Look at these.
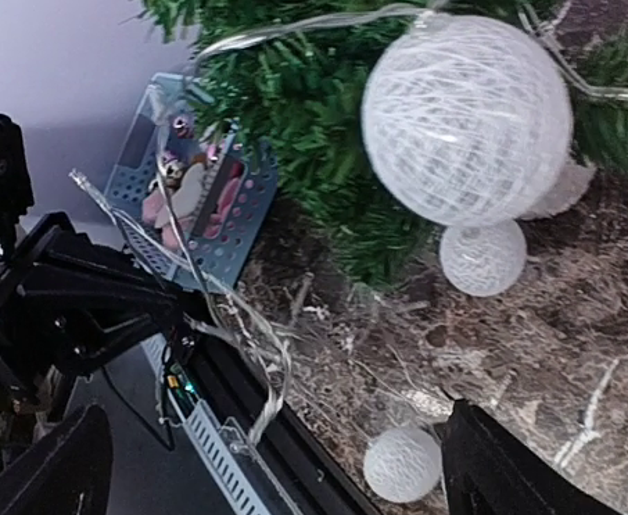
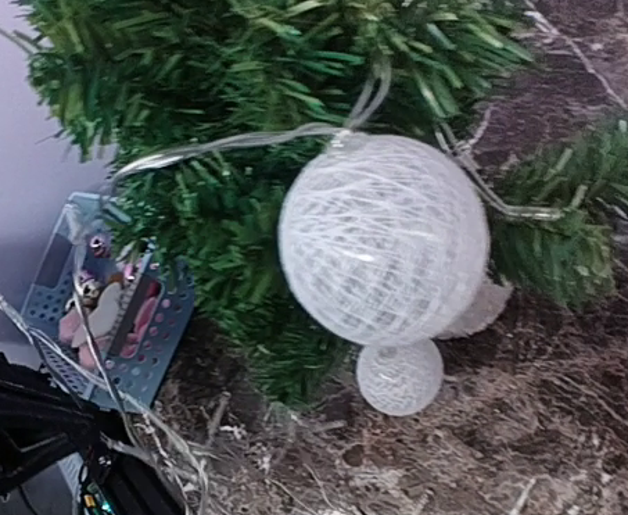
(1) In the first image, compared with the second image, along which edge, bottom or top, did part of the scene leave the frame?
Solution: Top
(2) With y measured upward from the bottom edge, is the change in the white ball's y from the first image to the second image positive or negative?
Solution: Negative
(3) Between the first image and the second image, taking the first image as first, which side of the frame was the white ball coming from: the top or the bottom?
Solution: The top
